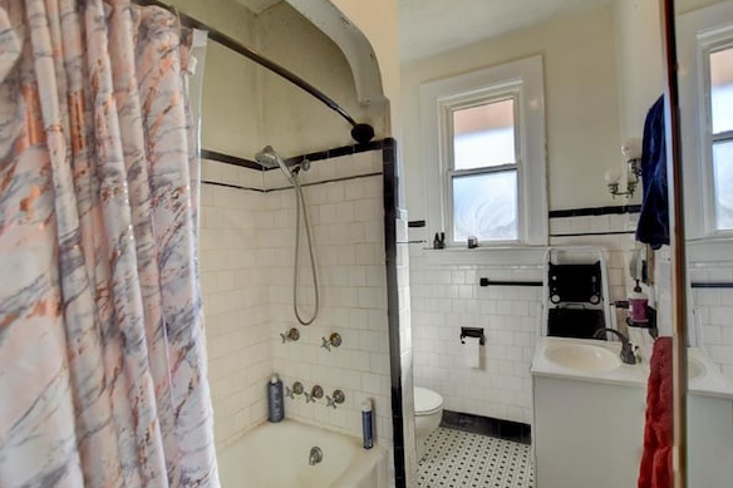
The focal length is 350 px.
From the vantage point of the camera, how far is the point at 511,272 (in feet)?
8.03

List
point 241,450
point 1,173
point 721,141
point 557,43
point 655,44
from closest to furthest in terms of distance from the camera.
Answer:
point 1,173 < point 721,141 < point 655,44 < point 241,450 < point 557,43

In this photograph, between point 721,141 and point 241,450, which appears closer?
point 721,141

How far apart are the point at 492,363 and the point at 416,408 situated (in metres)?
0.74

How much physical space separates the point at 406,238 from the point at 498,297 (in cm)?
113

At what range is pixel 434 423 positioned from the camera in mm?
2085

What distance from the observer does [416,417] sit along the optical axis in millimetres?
2022

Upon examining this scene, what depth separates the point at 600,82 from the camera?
2.23 meters

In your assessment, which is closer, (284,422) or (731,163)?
(731,163)

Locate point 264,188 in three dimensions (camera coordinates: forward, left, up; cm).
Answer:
(195, 56, 30)

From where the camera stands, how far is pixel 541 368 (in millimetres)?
1554

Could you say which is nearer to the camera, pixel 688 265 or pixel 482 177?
pixel 688 265

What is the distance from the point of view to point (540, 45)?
240 cm

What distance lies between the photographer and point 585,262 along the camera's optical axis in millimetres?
2222

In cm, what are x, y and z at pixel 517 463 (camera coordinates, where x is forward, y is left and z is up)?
(218, -96, -139)

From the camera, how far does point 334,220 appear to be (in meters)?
1.75

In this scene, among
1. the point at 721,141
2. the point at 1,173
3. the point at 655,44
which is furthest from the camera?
the point at 655,44

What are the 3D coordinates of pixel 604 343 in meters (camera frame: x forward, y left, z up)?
(1.87, -1.28, -0.54)

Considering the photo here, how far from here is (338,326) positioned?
176 cm

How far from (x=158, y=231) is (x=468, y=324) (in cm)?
229

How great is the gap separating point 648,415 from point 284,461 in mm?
1582

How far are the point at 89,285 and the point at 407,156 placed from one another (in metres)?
2.50

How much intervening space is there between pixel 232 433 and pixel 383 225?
1265mm
